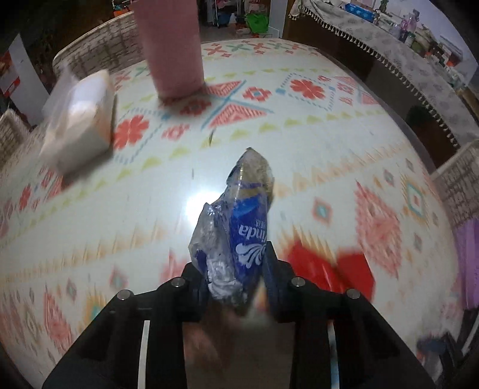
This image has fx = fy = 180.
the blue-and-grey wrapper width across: 0.04 meters
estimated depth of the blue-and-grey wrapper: 0.09 meters
